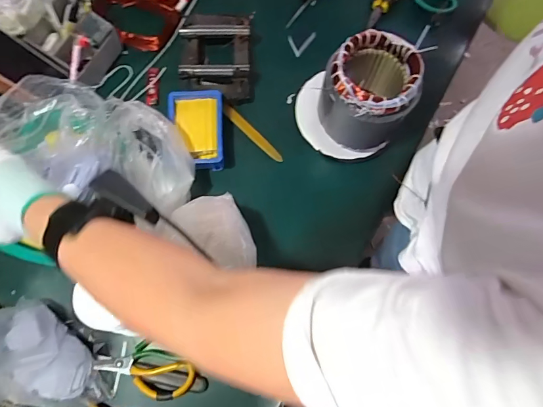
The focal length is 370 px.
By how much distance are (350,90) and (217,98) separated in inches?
10.76

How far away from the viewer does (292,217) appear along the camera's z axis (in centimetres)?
69.5

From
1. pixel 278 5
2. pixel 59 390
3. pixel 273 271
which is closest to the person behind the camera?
pixel 273 271

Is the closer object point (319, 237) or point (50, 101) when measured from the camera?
point (50, 101)

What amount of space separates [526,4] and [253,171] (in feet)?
3.696

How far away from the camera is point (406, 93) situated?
22.63 inches

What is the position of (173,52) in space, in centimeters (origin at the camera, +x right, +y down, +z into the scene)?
(-20.9, -32.1, 78.6)

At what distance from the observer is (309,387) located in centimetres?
20.8

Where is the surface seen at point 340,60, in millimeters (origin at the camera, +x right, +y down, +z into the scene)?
(111, -230, 595)

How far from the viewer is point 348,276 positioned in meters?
0.223

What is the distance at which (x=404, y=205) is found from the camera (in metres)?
0.540

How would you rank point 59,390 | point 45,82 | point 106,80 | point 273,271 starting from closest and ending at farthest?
point 273,271, point 45,82, point 59,390, point 106,80

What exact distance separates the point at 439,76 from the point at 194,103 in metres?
0.518

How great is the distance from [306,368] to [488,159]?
195 mm

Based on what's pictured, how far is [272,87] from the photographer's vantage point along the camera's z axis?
77.4cm

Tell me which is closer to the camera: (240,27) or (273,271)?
(273,271)

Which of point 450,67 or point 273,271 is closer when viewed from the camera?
point 273,271

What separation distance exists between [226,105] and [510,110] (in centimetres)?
55.5

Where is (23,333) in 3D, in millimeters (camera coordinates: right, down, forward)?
(-390, 204, 584)

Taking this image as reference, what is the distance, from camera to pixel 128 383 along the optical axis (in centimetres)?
62.3

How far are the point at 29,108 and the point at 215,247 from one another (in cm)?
33.0

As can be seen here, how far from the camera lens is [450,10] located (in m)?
0.829

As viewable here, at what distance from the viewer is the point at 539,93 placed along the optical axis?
0.263 metres
